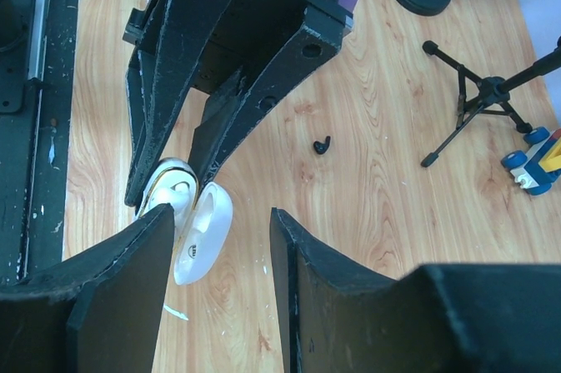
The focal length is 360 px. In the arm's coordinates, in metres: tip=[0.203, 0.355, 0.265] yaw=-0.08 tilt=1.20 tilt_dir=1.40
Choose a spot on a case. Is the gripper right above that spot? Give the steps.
Case: at (172, 191)
Where the gripper would land: (215, 219)
Offset right in the picture ≈ -0.019 m
Offset up in the picture ≈ 0.013 m
Picture right, in the arm's axes = (cos(yaw), sin(yaw)) = (cos(-0.08), sin(-0.08)) = (0.997, -0.080)
Picture up, in the arm's axes = (-sin(yaw), cos(yaw)) = (0.080, 0.997)
Move = offset right × picture right + offset up × picture up = -0.019 × (0.997, -0.080) + 0.013 × (0.080, 0.997) = (-0.018, 0.014) m
New position = tip + move = (0.203, 0.355) + (-0.018, 0.014) = (0.185, 0.369) m
Distance to move = √((-0.018)² + 0.014²) = 0.023 m
Lined up (within 0.02 m)? 0.023 ≥ 0.02, so no
